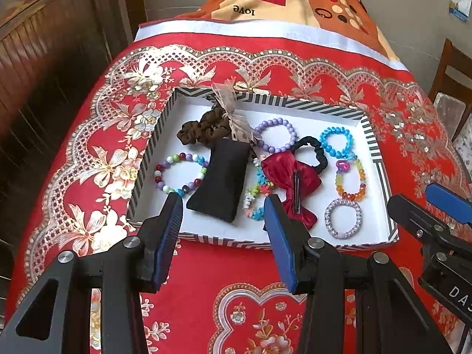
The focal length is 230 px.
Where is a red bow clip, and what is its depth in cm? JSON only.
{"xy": [279, 167], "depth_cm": 28.0}
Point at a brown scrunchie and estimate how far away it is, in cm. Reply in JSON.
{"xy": [213, 127], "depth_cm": 33.6}
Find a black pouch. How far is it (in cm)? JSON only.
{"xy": [216, 197], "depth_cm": 25.3}
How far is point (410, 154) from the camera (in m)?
0.330
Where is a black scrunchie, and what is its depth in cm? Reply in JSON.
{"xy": [308, 140], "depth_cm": 31.9}
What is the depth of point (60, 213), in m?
0.255
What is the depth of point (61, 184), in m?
0.283
